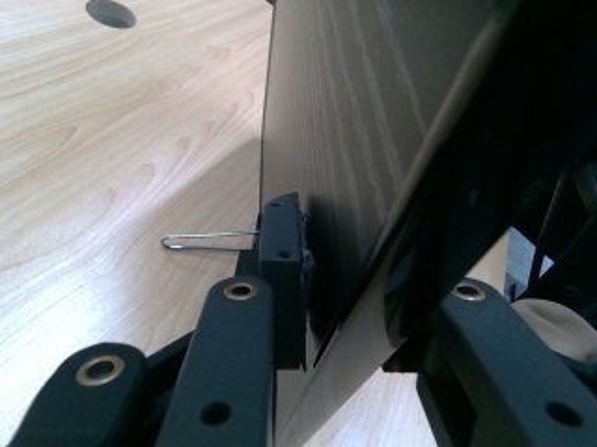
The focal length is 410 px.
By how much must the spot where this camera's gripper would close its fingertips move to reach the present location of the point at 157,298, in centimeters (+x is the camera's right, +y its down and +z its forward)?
(-10.0, 4.8, 15.4)

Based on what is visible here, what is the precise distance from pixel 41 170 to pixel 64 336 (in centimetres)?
12.4

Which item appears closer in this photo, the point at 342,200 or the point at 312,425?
the point at 342,200

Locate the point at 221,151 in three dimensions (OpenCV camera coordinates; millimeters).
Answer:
(-71, -66, 371)

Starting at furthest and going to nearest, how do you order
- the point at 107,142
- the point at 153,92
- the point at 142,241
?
the point at 153,92
the point at 107,142
the point at 142,241

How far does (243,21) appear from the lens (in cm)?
52.4

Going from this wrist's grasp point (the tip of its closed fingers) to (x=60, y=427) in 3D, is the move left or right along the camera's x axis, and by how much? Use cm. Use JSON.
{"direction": "left", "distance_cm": 3.6}

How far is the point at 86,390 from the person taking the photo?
0.06 m

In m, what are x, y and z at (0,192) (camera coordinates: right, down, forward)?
(-0.196, -0.020, 0.259)

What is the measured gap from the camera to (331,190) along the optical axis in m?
0.09

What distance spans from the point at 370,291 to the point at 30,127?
32.4cm

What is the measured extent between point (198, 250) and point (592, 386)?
268 mm

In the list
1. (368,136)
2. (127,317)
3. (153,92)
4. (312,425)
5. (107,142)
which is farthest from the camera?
(153,92)

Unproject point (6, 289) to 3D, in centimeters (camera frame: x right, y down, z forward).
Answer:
(-17.0, 3.8, 22.9)

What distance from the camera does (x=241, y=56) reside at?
18.73 inches

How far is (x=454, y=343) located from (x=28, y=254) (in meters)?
0.26

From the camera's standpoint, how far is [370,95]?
6.8 centimetres

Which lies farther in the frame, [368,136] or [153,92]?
[153,92]

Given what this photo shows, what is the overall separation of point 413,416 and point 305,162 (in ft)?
0.81

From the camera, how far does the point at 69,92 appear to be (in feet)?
1.09

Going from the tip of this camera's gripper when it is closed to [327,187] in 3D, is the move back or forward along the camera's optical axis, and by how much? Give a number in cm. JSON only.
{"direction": "back", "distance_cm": 1.9}

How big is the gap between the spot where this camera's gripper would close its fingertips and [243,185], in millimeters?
257

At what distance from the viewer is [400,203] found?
5.4 cm

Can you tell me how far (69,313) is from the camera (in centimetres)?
23.7

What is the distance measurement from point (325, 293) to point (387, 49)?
50 mm

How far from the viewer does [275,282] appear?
0.09 metres
